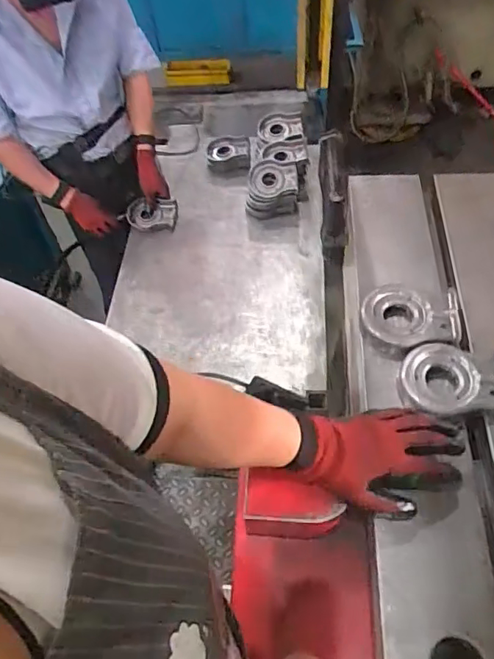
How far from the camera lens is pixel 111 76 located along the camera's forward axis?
4.243 feet

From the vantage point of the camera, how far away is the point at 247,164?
1455 millimetres

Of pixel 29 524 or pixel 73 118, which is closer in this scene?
pixel 29 524

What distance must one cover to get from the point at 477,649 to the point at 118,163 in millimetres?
1234

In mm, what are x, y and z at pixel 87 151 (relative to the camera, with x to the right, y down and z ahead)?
(-398, -444, 1287)

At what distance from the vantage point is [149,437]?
1.202 feet

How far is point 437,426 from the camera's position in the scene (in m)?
0.562

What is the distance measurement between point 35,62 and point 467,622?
1.236 metres

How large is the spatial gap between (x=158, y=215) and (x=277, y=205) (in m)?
0.319

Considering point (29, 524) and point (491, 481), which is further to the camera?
point (491, 481)

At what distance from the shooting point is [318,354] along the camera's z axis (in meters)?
1.138

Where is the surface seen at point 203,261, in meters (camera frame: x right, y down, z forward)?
(-0.112, -0.177, 1.348)

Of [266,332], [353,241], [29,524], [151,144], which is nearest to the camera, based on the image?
[29,524]

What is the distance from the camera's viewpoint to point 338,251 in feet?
3.080

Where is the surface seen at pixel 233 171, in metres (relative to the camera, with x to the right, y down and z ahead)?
(-0.039, -0.447, 1.463)

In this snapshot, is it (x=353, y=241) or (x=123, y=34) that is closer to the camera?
(x=353, y=241)

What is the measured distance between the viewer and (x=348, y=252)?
0.928m

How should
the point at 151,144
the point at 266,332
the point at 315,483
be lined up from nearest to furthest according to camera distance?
1. the point at 315,483
2. the point at 266,332
3. the point at 151,144

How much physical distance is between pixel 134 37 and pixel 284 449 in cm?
117.6

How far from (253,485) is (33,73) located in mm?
1024

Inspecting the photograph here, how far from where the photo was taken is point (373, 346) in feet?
2.295

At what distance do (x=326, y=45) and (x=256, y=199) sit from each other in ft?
2.038

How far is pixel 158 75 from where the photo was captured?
2619 millimetres
